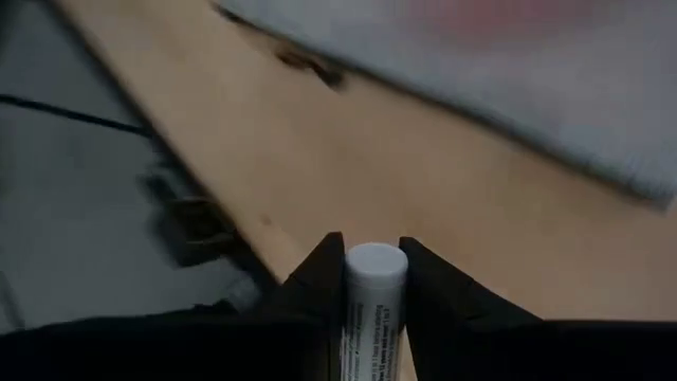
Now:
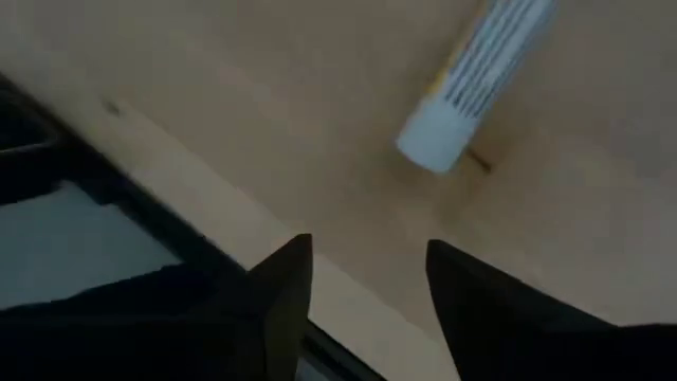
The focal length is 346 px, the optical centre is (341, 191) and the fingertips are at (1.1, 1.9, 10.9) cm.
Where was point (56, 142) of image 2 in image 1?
[231, 234]
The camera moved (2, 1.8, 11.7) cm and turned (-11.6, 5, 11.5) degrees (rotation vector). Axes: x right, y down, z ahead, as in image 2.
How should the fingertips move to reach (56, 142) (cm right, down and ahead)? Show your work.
Match in image 1: (231, 234)
Lens distortion: small
With the camera's turn undone = (231, 234) rotated by (11.6, -5, -11.5) degrees = (202, 189)
Disparity in x = 202 - 56 = 146 px
Pixels from centre = 202 - 341 = -139 px
Depth = (focal length · move right - pixels from centre · move ahead) / disparity = (346 · 2 - (-139) · 11.7) / 146 = (692 - (-1626.3)) / 146 = 2318.3 / 146 = 15.9 cm
Right of the camera ≈ -13.3 cm
Down from the camera ≈ -2.3 cm
From the fingertips = (right, down, depth) - fingertips = (-13.3, -2.3, 15.9) - (1.1, 1.9, 10.9) = (-14.4, -4.2, 5.0) cm
Would closing now pinch that exact spot? no
